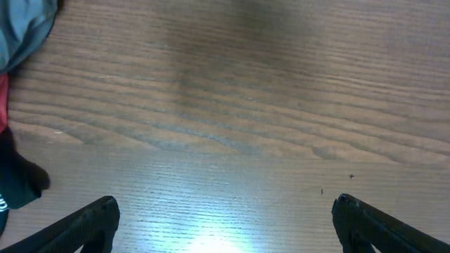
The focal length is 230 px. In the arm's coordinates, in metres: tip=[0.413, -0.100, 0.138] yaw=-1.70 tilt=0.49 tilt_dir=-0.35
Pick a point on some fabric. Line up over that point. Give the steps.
Fabric: at (27, 16)
Where the gripper would land: (209, 161)
Offset right in the picture ≈ -0.157 m
Offset up in the picture ≈ 0.126 m
Picture right, in the arm's axes = (cos(yaw), sin(yaw)) = (cos(-1.70), sin(-1.70)) = (-0.129, -0.992)
Picture up, in the arm's axes = (-sin(yaw), cos(yaw)) = (0.992, -0.129)
Move = offset right · picture right + offset up · picture up = -0.157 · (-0.129, -0.992) + 0.126 · (0.992, -0.129) = (0.145, 0.139) m
Target = tip + move = (0.413, -0.100) + (0.145, 0.139) = (0.558, 0.039) m
Length of the move = √(0.145² + 0.139²) = 0.201 m
Lined up to begin with (within 0.02 m)? 0.201 ≥ 0.02, so no
